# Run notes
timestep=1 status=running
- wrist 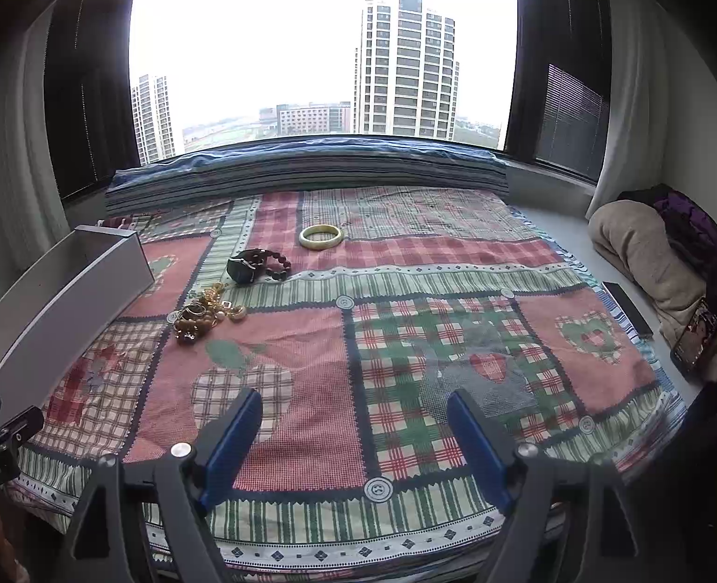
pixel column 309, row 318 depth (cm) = 35.1
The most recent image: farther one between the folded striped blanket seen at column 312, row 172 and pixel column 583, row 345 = folded striped blanket seen at column 312, row 172
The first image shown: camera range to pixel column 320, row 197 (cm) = 64.5
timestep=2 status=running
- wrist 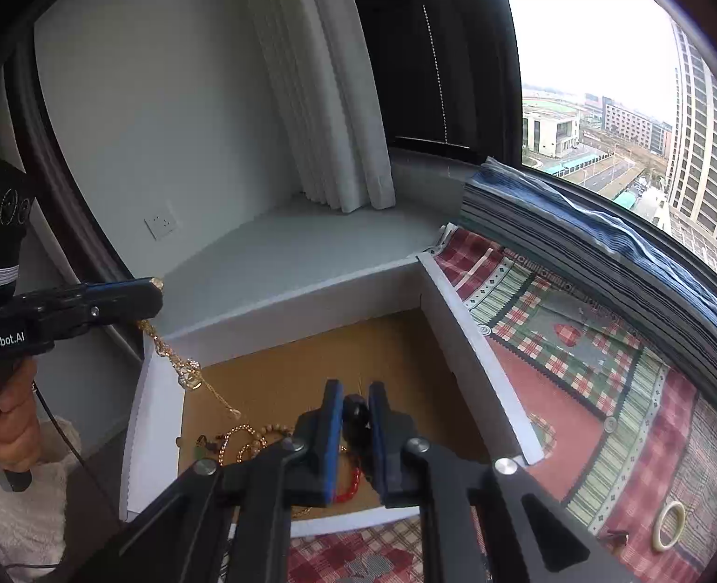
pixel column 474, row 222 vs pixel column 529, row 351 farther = pixel column 474, row 222
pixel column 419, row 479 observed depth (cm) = 6.8
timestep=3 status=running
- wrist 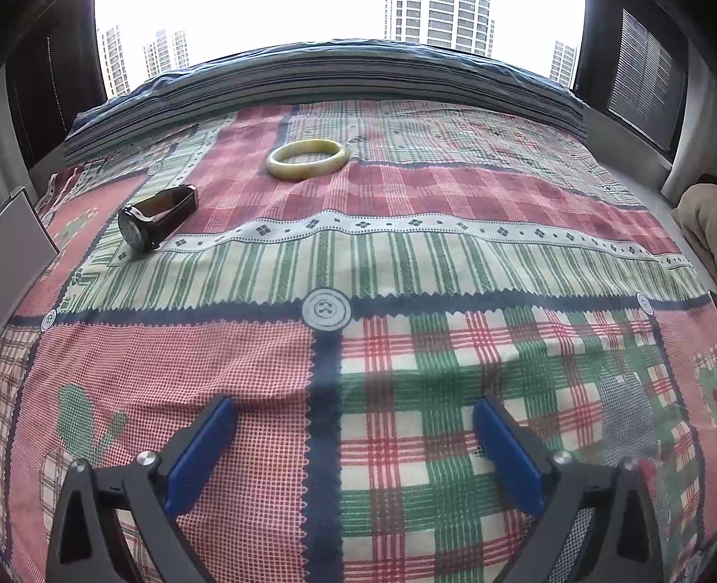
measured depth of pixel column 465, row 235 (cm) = 17.6
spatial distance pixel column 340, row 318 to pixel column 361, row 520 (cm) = 8.9
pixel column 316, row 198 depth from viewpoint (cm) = 20.3
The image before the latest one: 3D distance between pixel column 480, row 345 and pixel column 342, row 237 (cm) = 48.2
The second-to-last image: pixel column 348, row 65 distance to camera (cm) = 50.3
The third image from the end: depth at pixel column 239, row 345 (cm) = 31.3
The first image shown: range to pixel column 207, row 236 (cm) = 52.4
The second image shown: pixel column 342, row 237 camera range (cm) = 69.5
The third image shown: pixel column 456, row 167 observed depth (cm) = 24.8
